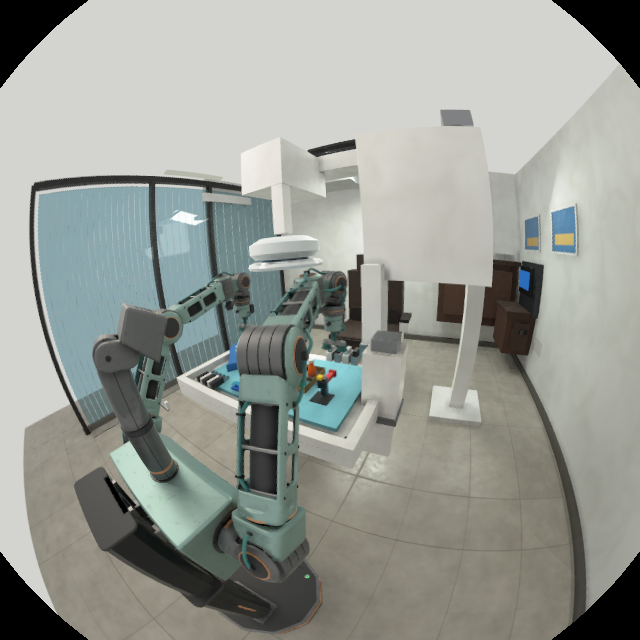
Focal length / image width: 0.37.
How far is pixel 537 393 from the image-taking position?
1.892 meters

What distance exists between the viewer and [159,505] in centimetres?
25.8

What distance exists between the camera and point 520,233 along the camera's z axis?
2676 mm

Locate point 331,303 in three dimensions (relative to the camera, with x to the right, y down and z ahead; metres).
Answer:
(0.030, -0.044, 0.629)

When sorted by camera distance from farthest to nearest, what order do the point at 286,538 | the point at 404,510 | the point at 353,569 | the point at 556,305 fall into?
1. the point at 556,305
2. the point at 404,510
3. the point at 353,569
4. the point at 286,538

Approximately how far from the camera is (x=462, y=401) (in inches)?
80.38

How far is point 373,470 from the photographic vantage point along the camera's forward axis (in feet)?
5.241

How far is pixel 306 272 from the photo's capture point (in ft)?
1.824

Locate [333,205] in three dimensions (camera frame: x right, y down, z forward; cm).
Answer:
(25.2, -214.1, 409.6)

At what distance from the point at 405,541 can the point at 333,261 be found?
4.296 m

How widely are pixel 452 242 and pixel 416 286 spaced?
2976mm

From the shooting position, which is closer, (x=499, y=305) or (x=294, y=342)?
(x=294, y=342)

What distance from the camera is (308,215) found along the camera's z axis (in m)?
4.387

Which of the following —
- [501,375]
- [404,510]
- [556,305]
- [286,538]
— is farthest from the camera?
[501,375]

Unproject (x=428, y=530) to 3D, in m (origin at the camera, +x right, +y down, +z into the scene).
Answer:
(0.702, 1.362, 0.994)

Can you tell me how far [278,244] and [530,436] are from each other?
2.820 meters

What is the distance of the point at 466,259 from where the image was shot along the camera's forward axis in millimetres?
1033

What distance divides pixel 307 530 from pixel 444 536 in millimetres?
900

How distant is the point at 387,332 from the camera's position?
1088 mm

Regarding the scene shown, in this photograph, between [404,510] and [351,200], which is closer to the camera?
[404,510]

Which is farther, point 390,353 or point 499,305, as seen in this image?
point 499,305

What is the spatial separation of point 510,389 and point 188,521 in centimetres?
333.7

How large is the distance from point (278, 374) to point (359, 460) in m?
1.816
